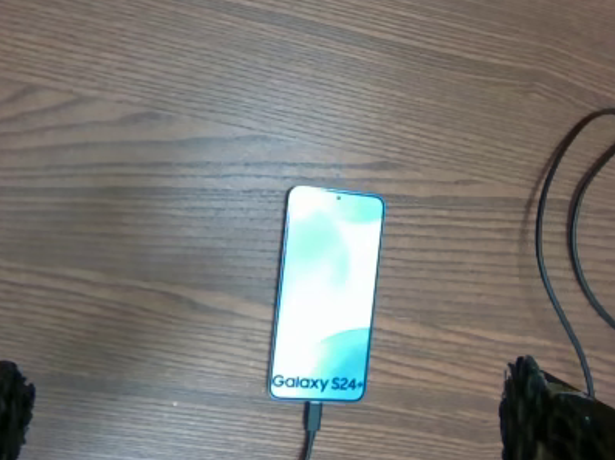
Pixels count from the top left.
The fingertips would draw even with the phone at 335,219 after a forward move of 26.6 cm.
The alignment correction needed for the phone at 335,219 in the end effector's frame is 4.7 cm to the right and 9.8 cm down.
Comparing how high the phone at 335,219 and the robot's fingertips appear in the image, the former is higher.
